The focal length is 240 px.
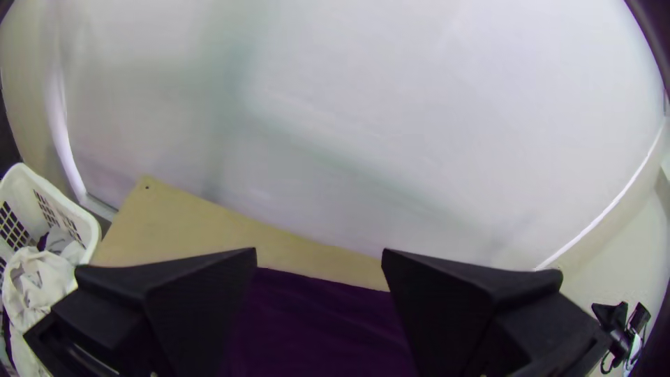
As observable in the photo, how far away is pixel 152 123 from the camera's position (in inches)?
14.95

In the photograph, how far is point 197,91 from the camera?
0.339m

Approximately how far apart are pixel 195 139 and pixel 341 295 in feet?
1.329

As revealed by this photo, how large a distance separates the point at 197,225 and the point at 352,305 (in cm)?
31.4

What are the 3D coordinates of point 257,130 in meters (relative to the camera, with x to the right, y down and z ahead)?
(-0.105, -0.109, 0.401)

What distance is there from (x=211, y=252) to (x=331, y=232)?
306 mm

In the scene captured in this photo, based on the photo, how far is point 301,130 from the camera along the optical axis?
0.398 m

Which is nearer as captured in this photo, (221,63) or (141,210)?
(221,63)

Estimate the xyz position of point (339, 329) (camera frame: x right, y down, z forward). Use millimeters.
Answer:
(37, 236, 371)

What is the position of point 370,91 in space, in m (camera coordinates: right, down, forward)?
(0.079, -0.155, 0.337)

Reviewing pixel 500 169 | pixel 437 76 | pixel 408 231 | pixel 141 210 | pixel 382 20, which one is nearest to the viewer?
pixel 382 20

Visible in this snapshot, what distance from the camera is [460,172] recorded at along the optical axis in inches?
16.95

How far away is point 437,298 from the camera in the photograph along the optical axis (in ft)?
0.215

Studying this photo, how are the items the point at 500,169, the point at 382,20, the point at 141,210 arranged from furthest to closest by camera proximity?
the point at 500,169 > the point at 141,210 > the point at 382,20

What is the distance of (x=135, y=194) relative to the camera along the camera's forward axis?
0.355 metres

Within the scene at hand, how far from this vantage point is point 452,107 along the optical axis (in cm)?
33.5

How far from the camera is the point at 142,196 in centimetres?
36.0

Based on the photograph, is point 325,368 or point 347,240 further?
point 347,240

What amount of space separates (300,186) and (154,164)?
1.133 ft

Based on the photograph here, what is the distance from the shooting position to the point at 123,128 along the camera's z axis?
0.382 m

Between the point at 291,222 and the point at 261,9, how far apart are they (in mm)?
450

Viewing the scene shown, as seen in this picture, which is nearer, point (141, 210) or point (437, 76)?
point (437, 76)

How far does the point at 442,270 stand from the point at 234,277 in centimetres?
7.5
